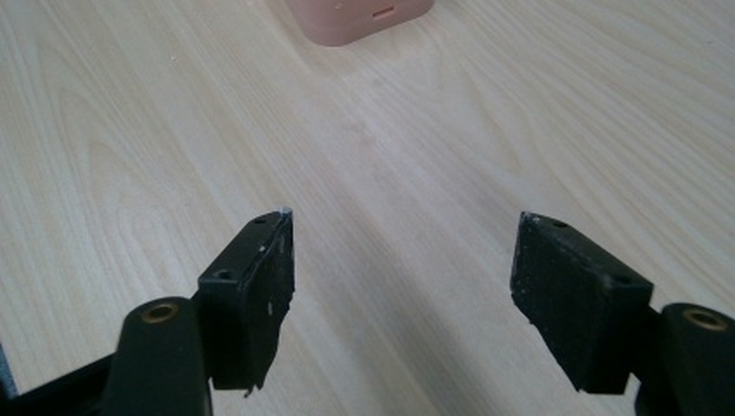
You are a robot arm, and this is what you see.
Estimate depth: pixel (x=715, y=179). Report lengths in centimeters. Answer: Somewhere near 18.6 centimeters.
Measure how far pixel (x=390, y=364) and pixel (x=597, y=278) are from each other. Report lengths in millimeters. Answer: Straight line: 110 millimeters.
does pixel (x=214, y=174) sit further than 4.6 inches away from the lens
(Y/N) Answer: Y
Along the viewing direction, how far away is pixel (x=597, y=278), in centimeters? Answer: Pixel (x=597, y=278) sits about 6.8 centimeters away.
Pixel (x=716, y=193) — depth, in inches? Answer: Maybe 7.2 inches.
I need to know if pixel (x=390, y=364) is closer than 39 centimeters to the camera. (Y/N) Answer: Y
